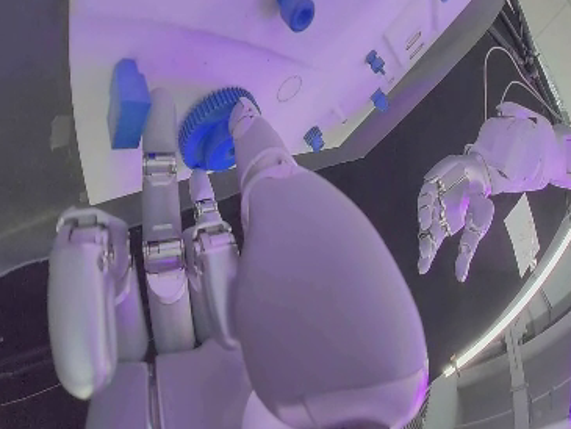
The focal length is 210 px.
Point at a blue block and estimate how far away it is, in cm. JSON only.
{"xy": [130, 105], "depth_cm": 6.4}
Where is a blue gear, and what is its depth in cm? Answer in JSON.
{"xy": [205, 141], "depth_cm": 13.0}
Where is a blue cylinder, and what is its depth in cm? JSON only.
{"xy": [296, 8], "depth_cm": 6.8}
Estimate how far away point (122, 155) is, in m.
0.112
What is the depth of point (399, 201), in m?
0.860
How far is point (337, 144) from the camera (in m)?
0.375
